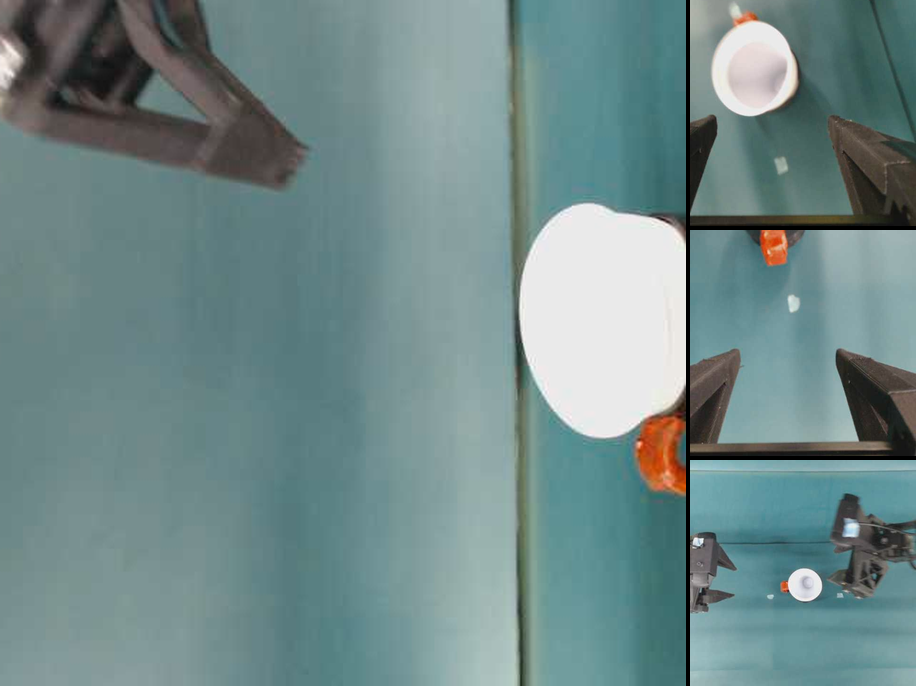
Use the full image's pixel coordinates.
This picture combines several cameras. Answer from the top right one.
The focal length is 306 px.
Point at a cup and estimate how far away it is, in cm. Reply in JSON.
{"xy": [754, 68], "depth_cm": 31.1}
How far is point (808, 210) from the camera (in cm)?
34.7
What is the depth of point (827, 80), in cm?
35.1
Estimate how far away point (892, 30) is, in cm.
34.7
